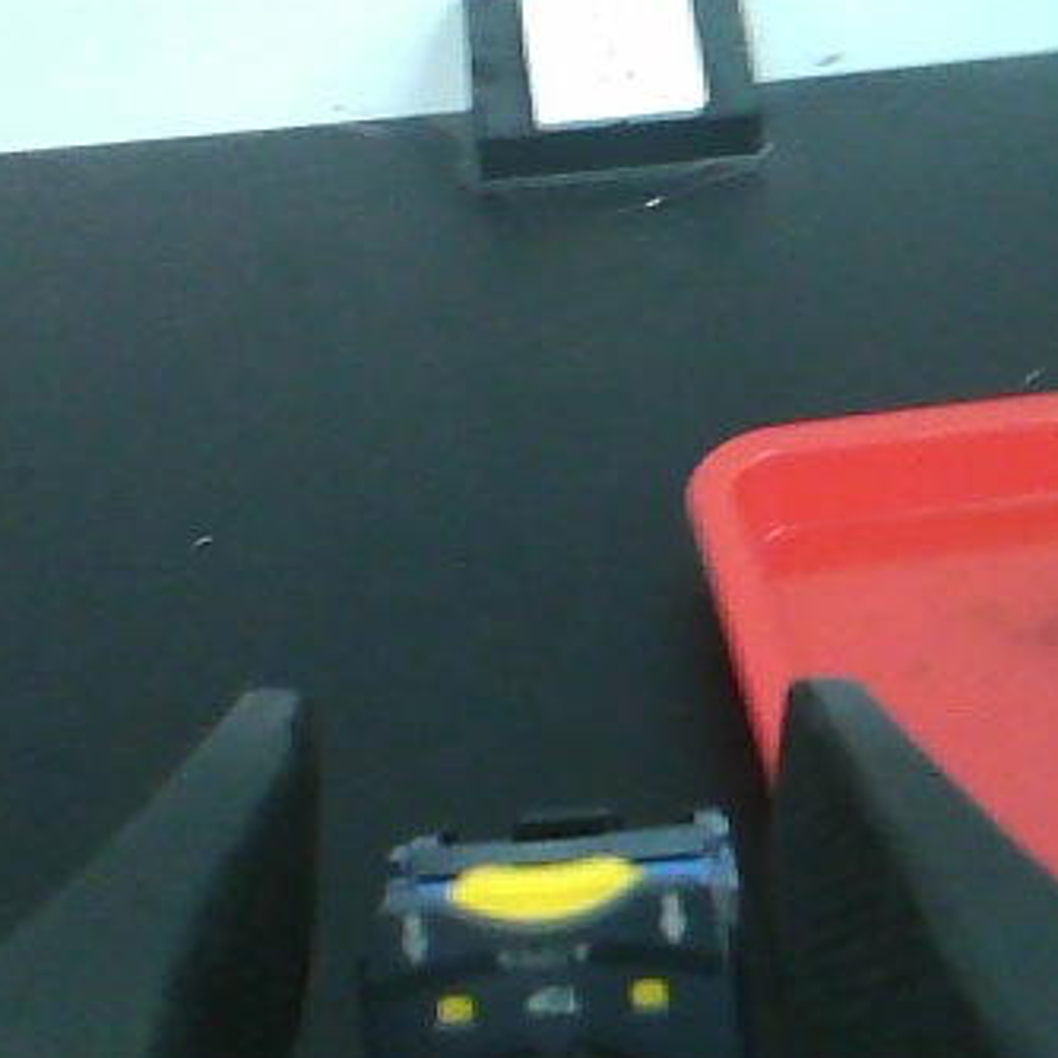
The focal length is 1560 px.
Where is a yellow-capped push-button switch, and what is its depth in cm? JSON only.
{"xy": [511, 894], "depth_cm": 11.6}
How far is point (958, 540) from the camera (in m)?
0.544
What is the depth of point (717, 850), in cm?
12.2
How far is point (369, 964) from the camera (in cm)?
11.2
